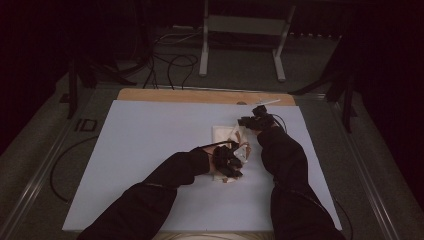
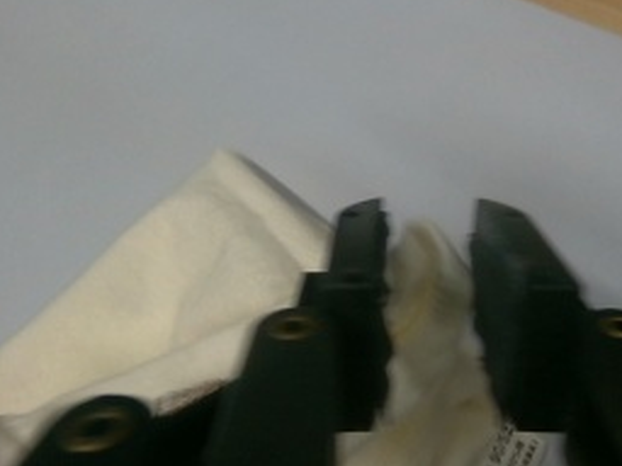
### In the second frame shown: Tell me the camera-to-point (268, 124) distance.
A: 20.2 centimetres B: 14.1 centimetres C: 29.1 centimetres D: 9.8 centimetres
A

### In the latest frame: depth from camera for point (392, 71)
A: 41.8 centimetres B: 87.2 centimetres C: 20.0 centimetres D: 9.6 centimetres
C

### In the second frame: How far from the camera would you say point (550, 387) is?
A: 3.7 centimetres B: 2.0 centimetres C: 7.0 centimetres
C

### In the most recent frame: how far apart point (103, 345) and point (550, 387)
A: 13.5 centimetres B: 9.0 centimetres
A

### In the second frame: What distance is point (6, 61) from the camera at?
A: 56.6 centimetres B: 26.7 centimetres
B

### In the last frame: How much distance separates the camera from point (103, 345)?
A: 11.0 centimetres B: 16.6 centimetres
B

